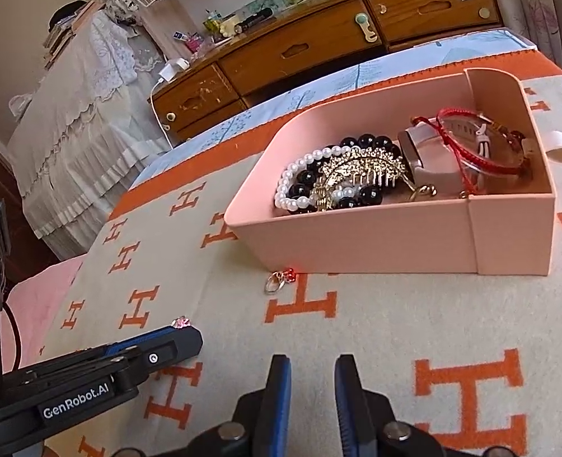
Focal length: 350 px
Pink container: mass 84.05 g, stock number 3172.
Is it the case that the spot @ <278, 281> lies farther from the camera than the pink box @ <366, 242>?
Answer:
Yes.
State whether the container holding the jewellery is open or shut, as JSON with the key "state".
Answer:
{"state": "open"}
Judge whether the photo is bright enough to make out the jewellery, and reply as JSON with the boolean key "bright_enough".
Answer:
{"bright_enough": true}
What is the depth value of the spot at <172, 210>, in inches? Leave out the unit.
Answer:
15.6
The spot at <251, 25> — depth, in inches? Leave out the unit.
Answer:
49.4
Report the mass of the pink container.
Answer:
The pink container has a mass of 84.05 g.
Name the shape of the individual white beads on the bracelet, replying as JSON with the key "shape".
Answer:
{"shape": "round"}
